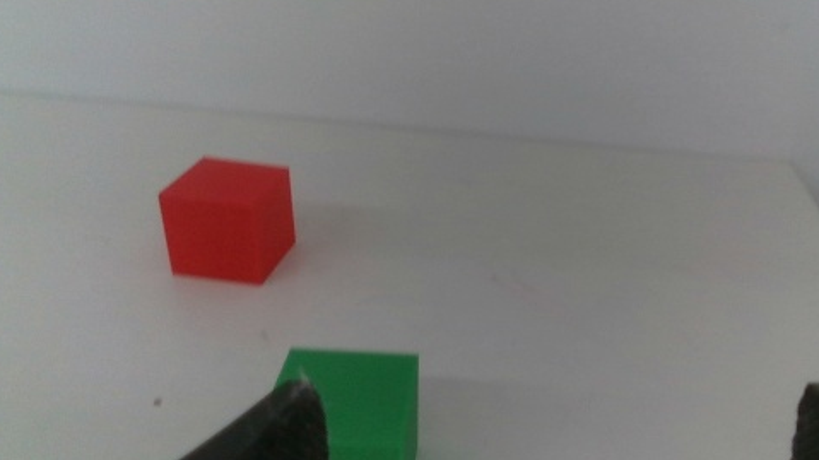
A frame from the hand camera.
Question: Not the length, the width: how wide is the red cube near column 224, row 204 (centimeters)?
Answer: That'd be about 7.0 cm.

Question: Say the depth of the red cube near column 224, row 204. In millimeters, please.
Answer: Its depth is about 407 mm.

